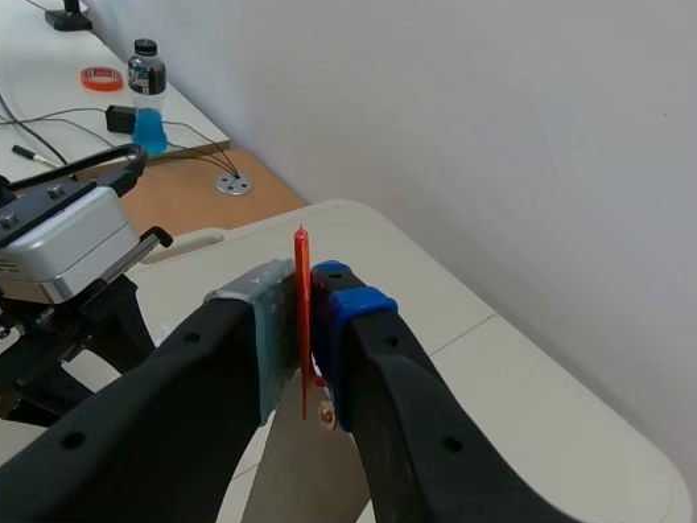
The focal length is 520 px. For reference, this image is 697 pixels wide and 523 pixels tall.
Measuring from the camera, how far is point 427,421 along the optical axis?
69mm

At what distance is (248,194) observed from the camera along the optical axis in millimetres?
1065

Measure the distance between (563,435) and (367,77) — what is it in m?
0.612

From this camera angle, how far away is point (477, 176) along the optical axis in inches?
29.80

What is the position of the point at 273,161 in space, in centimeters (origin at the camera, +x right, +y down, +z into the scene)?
(-16.1, -21.5, 112.4)

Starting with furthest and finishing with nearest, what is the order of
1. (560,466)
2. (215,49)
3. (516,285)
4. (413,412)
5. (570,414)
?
1. (215,49)
2. (516,285)
3. (570,414)
4. (560,466)
5. (413,412)

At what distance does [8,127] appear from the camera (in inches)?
41.12

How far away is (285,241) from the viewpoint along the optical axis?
644 millimetres

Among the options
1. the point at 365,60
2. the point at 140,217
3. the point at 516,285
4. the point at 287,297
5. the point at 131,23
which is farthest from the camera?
the point at 131,23

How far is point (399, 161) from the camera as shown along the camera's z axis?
2.823 feet

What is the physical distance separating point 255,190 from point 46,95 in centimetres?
53.5

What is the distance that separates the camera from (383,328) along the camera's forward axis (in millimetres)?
95

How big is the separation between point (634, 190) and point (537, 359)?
0.231m

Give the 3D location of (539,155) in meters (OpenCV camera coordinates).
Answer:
(0.251, -0.140, 0.675)

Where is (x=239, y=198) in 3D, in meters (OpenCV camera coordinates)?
(-0.220, -0.127, 1.051)

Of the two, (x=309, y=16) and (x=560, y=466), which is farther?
(x=309, y=16)

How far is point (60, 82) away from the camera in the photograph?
121.1cm

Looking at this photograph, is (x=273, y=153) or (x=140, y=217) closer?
(x=140, y=217)

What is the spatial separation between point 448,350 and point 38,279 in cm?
45.6

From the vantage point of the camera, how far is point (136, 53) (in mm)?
961

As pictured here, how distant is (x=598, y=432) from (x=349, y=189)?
60.5 centimetres

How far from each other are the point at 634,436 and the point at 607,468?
2.45 inches

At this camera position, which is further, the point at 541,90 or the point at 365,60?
the point at 365,60
